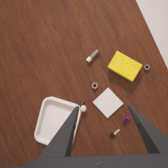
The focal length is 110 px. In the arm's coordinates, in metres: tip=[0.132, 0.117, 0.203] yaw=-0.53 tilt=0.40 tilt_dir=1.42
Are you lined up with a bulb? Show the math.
Bulb: at (83, 107)
Spot straight below the gripper: (109, 89)
Gap right in the picture ≈ -0.088 m
Gap up in the picture ≈ -0.061 m
Picture right, in the arm's axes = (cos(yaw), sin(yaw)) = (cos(-0.53), sin(-0.53)) = (0.863, -0.506)
Picture up, in the arm's axes = (-sin(yaw), cos(yaw)) = (0.506, 0.863)
Move = gap right * picture right + gap up * picture up = -0.088 * (0.863, -0.506) + (-0.061) * (0.506, 0.863) = (-0.107, -0.008) m
Target = tip + move = (0.132, 0.117) + (-0.107, -0.008) = (0.025, 0.109) m
Length of the move = sqrt((-0.107)^2 + (-0.008)^2) = 0.107 m
Lined up (within 0.02 m)? 0.107 >= 0.02, so no
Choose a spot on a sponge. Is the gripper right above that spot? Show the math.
Sponge: at (124, 66)
Spot straight below the gripper: (109, 89)
Gap right in the picture ≈ 0.049 m
Gap up in the picture ≈ 0.072 m
Picture right, in the arm's axes = (cos(yaw), sin(yaw)) = (cos(-0.53), sin(-0.53)) = (0.863, -0.506)
Picture up, in the arm's axes = (-sin(yaw), cos(yaw)) = (0.506, 0.863)
Move = gap right * picture right + gap up * picture up = 0.049 * (0.863, -0.506) + 0.072 * (0.506, 0.863) = (0.079, 0.037) m
Target = tip + move = (0.132, 0.117) + (0.079, 0.037) = (0.211, 0.154) m
Length of the move = sqrt(0.079^2 + 0.037^2) = 0.087 m
Lined up (within 0.02 m)? 0.087 >= 0.02, so no
